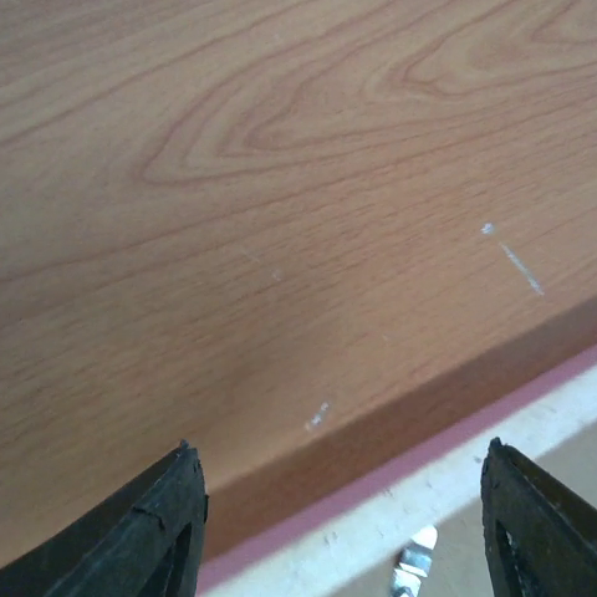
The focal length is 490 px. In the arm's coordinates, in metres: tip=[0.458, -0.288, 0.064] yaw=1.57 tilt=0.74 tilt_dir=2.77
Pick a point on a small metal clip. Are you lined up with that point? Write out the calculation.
Small metal clip: pixel (411, 571)
Going straight down, the gripper lands at: (292, 461)
Error right in the image ≈ 0.033 m
Error up in the image ≈ -0.030 m
Image right, in the arm's axes = (cos(yaw), sin(yaw)) = (cos(1.57), sin(1.57)) = (0.001, 1.000)
Image up, in the arm's axes = (-sin(yaw), cos(yaw)) = (-1.000, 0.001)
Move = error right · image right + error up · image up = 0.033 · (0.001, 1.000) + (-0.030) · (-1.000, 0.001) = (0.030, 0.033) m
Goal = tip + move = (0.458, -0.288) + (0.030, 0.033) = (0.488, -0.255) m
Length of the move = √(0.030² + 0.033²) = 0.045 m
Lined up (within 0.02 m)? 0.045 ≥ 0.02, so no
